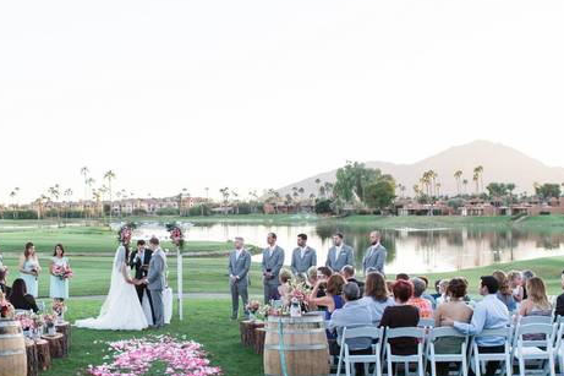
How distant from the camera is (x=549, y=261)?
1450 inches

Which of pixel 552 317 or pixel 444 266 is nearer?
pixel 552 317

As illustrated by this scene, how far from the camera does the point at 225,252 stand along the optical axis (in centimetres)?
5471

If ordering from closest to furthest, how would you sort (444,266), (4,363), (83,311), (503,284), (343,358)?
1. (4,363)
2. (343,358)
3. (503,284)
4. (83,311)
5. (444,266)

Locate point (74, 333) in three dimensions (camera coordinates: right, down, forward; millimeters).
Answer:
(-4335, 3058, 15841)

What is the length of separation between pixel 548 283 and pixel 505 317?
71.6ft

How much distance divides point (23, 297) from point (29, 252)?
380 cm

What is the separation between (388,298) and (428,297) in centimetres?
250

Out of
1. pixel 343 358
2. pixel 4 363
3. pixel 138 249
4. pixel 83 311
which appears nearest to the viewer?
pixel 4 363

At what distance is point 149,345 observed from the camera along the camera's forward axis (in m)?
13.9

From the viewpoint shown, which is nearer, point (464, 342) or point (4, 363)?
point (4, 363)

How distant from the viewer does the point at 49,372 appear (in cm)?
1148

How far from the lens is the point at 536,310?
37.2 ft

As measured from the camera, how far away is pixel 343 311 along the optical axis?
10.9 meters

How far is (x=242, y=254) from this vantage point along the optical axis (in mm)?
18012

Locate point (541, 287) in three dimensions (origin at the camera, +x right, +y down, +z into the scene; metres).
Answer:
(3.47, 1.36, 11.31)

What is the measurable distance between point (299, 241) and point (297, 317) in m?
7.79

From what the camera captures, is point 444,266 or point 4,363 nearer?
point 4,363

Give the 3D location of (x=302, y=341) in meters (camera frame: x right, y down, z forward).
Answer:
(0.23, 1.83, 9.43)

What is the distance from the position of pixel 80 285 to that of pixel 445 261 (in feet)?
103

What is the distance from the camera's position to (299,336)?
9.40 meters

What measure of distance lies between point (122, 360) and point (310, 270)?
14.9 ft

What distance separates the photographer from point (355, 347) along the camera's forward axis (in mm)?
10731
